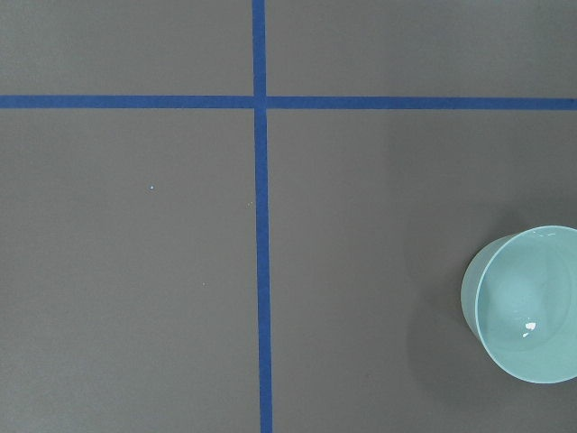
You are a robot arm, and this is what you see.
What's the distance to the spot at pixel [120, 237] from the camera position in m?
0.330 metres
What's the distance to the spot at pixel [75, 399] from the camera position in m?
0.331 metres
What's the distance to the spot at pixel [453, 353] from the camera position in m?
0.357 metres
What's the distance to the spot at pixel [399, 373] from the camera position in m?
0.353 metres
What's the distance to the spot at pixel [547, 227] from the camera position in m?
0.308 metres
